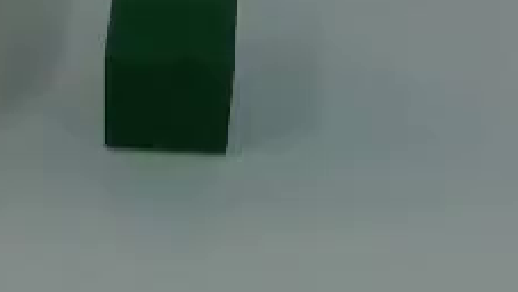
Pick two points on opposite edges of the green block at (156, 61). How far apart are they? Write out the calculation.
True size ~ 4.7 cm
Opposite edges: (105, 59), (233, 65)
Size in the image = sqrt((233 - 105)**2 + (65 - 59)**2) = 128 px
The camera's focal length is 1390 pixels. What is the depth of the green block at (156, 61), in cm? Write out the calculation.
Distance = focal length * true size / size in the image = 1390 * 4.7 / 128 = 51.0 cm
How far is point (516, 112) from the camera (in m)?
0.556
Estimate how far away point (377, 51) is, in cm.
58.1
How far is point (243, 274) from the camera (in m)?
0.503
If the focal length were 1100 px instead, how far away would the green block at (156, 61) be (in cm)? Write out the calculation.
Distance = focal length * true size / size in the image = 1100 * 4.7 / 128 = 40.4 cm
